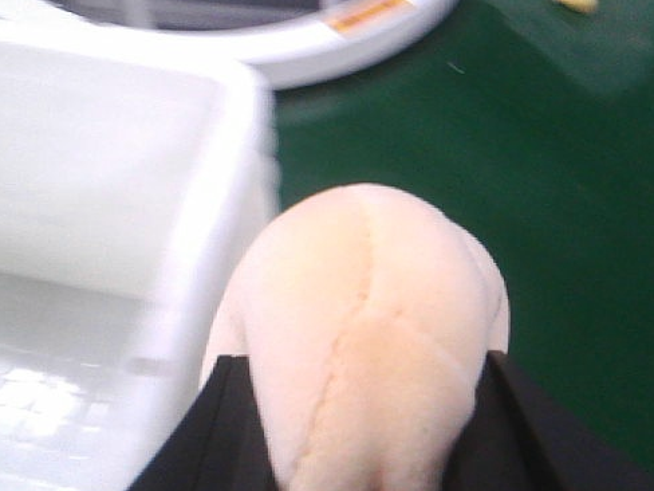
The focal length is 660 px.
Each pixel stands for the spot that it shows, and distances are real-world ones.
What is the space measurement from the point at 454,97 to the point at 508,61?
0.245 ft

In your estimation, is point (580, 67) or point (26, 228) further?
point (580, 67)

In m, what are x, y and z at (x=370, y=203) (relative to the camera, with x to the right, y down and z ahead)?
(0.007, -0.007, 0.109)

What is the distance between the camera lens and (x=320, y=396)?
0.09 meters

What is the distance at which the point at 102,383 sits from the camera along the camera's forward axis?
416 millimetres

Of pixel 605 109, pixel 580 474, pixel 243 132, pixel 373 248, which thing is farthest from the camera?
pixel 605 109

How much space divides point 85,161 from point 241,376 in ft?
0.82

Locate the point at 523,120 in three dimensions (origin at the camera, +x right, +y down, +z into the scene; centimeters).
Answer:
(17.2, -11.0, 57.2)

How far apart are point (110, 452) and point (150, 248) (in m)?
0.20

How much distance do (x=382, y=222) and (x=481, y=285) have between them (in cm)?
1.9

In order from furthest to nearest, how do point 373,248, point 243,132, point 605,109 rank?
point 605,109 → point 243,132 → point 373,248

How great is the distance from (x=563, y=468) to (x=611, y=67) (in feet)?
2.03

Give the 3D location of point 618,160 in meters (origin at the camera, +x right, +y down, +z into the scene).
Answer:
(0.246, -0.072, 0.550)

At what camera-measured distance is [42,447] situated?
0.40m

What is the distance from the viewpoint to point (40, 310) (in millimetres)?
437

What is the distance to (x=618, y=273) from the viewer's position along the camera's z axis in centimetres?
48.6

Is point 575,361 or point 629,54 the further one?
point 629,54

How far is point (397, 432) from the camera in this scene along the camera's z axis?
0.294 ft

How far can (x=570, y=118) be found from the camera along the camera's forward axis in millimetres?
575

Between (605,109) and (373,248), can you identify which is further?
(605,109)

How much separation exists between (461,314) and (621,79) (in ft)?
1.93

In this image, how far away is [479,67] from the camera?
2.001ft

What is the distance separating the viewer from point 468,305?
101 millimetres
